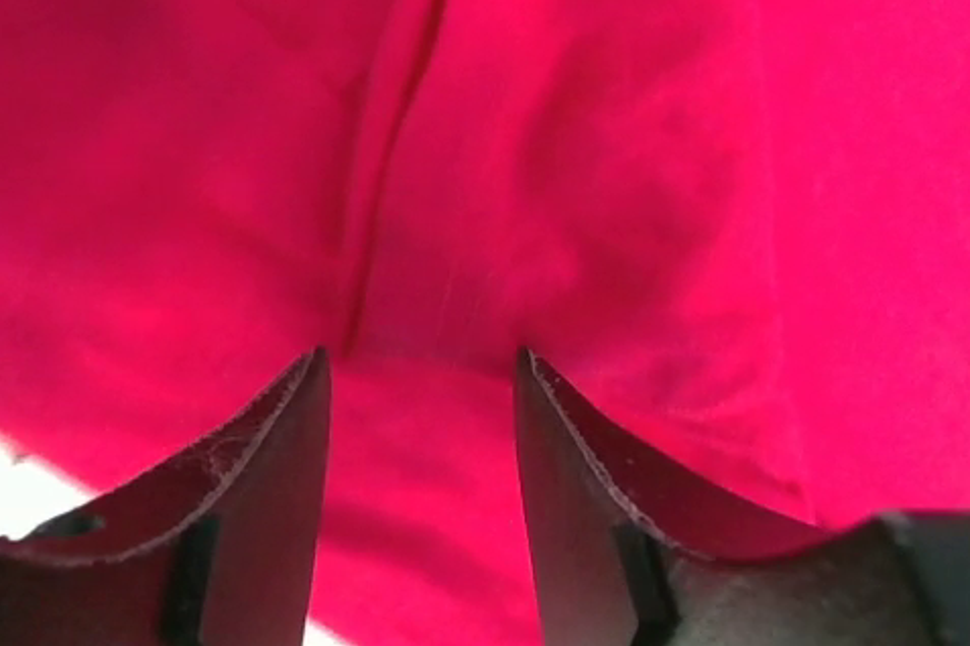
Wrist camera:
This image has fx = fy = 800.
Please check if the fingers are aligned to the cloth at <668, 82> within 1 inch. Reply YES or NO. NO
